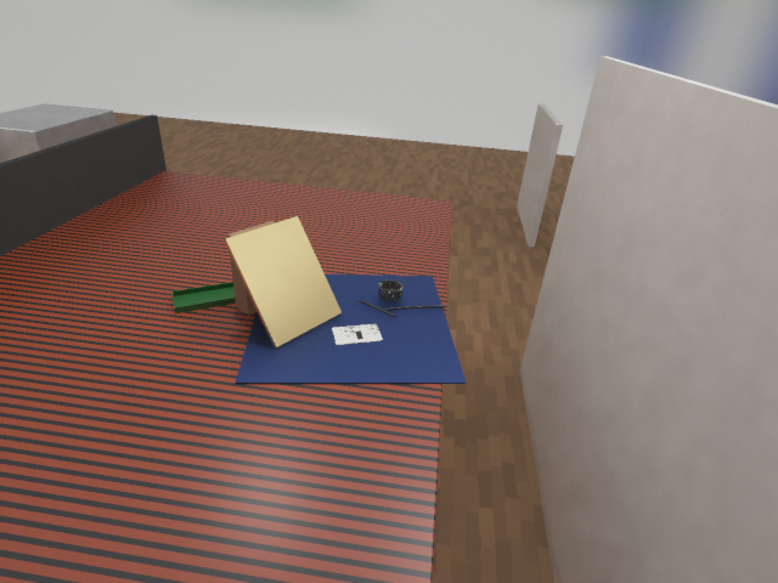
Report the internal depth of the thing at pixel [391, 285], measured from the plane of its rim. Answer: around 18 mm
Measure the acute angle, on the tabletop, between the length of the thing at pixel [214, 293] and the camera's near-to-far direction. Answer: around 62 degrees
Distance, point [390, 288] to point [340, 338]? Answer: around 205 mm
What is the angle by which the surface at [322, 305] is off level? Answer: around 53 degrees
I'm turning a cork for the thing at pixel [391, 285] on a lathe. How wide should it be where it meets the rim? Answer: around 44 mm
